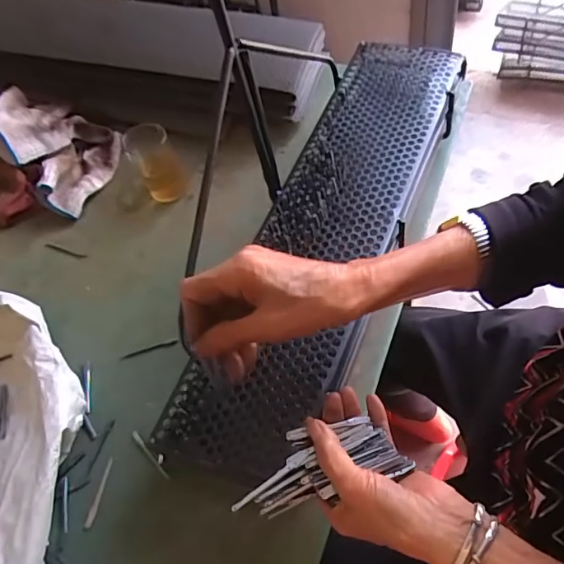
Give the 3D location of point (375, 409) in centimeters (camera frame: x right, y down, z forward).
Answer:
(7.9, 10.7, 36.9)

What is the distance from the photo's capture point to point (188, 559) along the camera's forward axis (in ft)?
1.343

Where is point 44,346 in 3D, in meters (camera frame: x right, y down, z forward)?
(-0.244, 0.072, 0.518)

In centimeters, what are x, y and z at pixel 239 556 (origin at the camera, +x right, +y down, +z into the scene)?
(-4.0, 25.5, 40.4)

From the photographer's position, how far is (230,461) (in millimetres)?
387

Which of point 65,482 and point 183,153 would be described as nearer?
point 65,482

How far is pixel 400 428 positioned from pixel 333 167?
0.646 meters

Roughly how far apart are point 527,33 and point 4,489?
179.0 centimetres

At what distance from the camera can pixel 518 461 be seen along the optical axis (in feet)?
1.233

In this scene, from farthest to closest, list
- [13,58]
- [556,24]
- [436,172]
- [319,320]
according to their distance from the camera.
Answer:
1. [556,24]
2. [13,58]
3. [436,172]
4. [319,320]

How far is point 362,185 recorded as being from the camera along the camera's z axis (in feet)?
1.733

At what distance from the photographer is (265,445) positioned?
0.383m

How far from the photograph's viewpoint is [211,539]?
0.417 metres

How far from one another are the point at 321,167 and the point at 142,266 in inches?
10.47

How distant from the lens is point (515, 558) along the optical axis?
255 millimetres

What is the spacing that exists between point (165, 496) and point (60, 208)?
431 mm

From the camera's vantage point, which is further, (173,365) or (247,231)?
(247,231)

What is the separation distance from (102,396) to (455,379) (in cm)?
40.1

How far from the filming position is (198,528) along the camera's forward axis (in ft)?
1.395

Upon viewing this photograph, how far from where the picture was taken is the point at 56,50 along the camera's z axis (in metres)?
0.893

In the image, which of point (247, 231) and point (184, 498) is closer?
point (184, 498)

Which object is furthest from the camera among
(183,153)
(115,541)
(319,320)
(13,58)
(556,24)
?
(556,24)

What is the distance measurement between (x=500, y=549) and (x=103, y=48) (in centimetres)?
92.9
